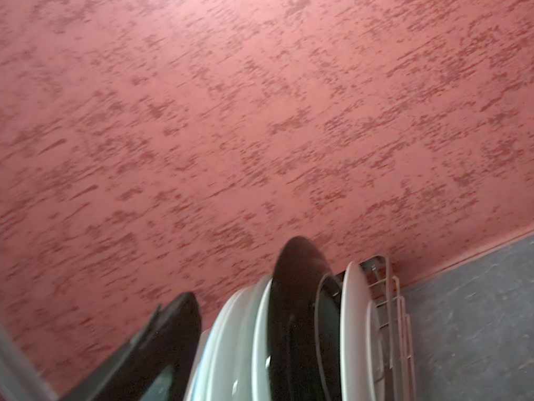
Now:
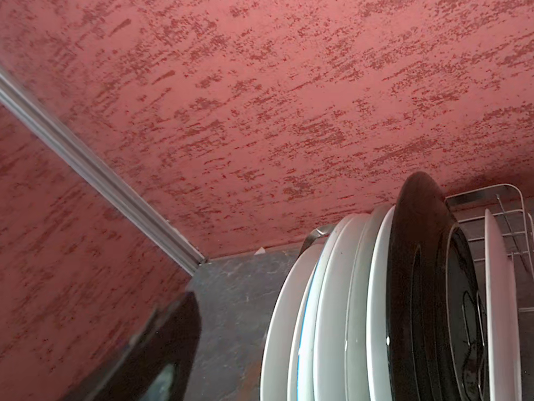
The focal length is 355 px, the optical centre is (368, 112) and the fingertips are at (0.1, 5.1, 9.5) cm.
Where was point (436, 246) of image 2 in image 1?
[310, 290]
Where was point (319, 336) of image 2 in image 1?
[210, 394]
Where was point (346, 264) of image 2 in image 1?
[235, 325]
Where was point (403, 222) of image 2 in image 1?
[283, 273]
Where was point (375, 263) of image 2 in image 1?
[261, 310]
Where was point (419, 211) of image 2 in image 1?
[297, 264]
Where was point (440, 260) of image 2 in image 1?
[312, 300]
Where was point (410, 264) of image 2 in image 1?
[289, 307]
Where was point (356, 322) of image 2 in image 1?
[243, 363]
